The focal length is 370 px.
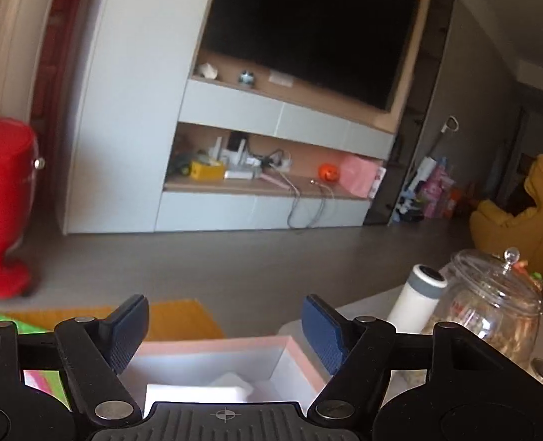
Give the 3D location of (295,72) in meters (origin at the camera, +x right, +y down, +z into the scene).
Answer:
(0.150, -0.821, 1.977)

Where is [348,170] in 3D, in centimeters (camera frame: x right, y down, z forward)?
(58.0, -36.4, 274.0)

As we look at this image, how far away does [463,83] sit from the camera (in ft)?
10.577

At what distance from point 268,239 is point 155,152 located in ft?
2.844

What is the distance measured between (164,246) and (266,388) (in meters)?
1.444

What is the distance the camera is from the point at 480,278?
568 mm

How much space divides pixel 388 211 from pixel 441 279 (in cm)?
267.4

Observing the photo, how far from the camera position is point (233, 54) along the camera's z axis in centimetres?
169.4

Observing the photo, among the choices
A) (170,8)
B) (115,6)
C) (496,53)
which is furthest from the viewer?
(496,53)

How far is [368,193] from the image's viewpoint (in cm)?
272.1

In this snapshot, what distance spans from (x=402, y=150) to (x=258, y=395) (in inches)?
113.00

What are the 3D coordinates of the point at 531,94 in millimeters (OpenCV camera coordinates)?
(4117, -1874, 4546)

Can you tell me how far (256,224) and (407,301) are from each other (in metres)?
1.639

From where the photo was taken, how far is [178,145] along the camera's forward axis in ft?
6.173

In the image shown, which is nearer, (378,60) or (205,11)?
(205,11)

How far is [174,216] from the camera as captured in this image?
180.3 cm

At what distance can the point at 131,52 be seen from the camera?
1.317 m

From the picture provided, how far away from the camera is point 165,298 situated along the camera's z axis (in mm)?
1397

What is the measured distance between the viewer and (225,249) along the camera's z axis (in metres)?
1.901

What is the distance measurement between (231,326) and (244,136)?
1196 mm

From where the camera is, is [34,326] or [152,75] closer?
[34,326]

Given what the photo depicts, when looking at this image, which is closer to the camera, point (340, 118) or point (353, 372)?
point (353, 372)

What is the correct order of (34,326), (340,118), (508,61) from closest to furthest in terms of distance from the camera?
(34,326)
(340,118)
(508,61)
